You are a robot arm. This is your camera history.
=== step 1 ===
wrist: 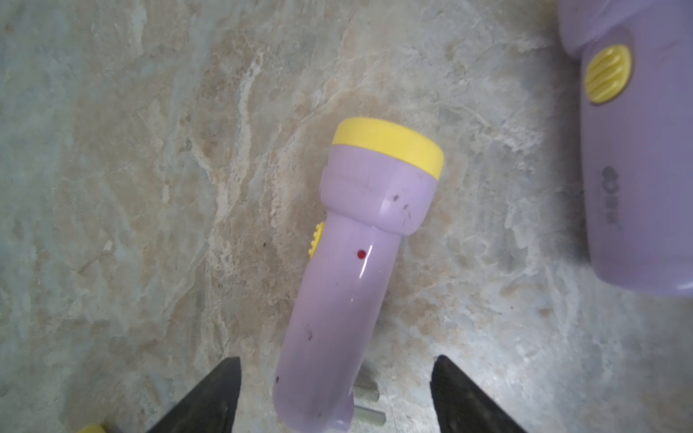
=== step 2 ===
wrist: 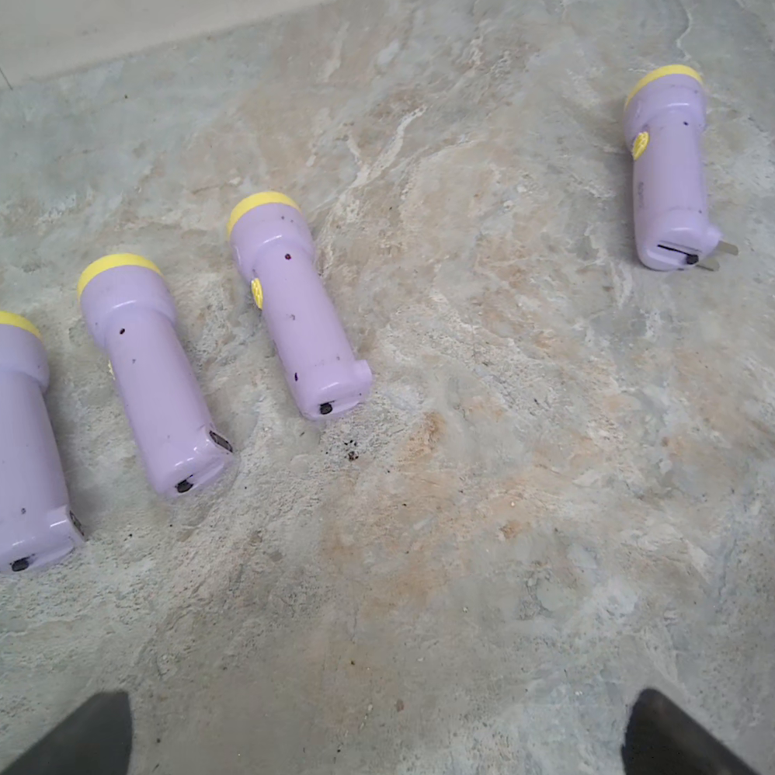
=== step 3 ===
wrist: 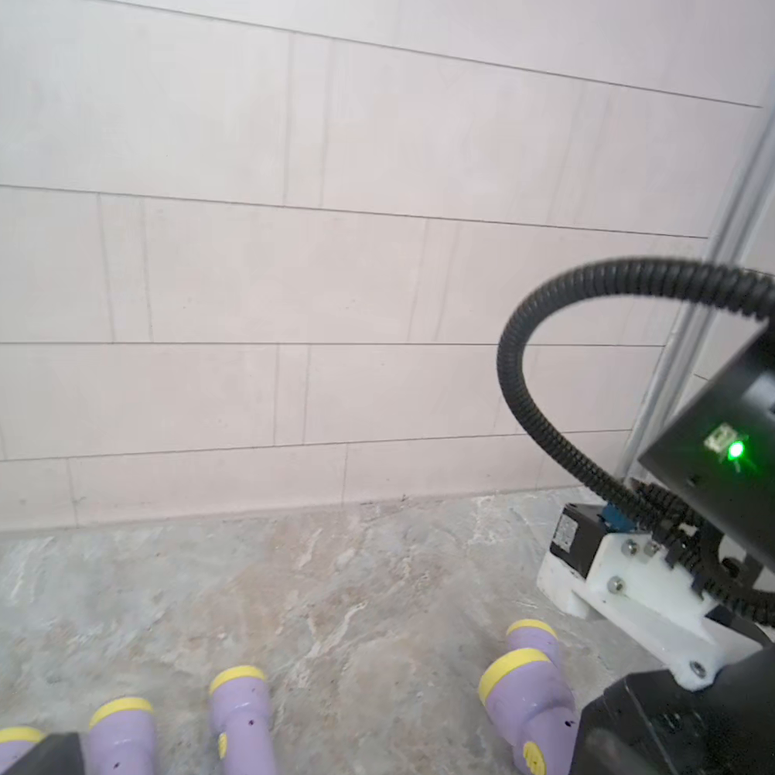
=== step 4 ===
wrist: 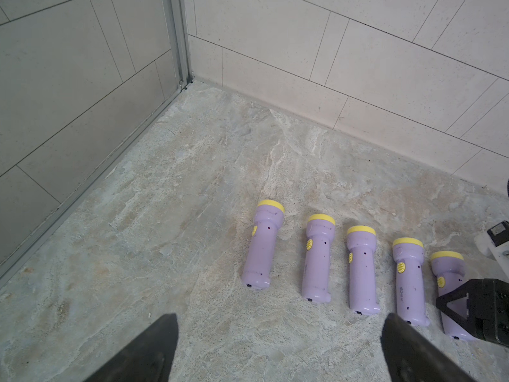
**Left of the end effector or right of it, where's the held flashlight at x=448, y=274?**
I'd say right.

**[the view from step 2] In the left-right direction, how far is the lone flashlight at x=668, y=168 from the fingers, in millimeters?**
Probably 164mm right.

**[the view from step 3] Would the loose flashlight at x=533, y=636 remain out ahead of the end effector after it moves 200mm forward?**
yep

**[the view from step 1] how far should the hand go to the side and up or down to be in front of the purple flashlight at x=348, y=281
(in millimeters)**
Slide 4mm right and 29mm up.

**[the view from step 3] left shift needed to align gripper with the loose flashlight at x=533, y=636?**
nope

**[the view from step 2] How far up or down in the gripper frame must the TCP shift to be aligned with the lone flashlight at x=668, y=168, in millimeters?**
71mm up relative to the gripper axis.

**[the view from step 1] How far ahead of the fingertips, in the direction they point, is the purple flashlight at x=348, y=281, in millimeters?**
Roughly 11mm ahead of the tips.

